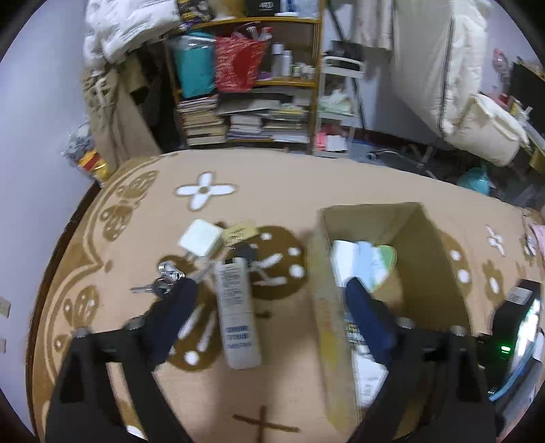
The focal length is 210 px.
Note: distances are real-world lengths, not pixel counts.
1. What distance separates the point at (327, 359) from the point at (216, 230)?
8.8 inches
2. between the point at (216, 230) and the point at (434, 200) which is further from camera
the point at (434, 200)
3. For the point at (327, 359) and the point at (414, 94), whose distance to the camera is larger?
the point at (414, 94)
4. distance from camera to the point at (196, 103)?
34.0 inches
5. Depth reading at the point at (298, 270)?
11.3 inches
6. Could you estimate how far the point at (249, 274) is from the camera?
11.1 inches
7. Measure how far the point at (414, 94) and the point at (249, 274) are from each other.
36.5 inches
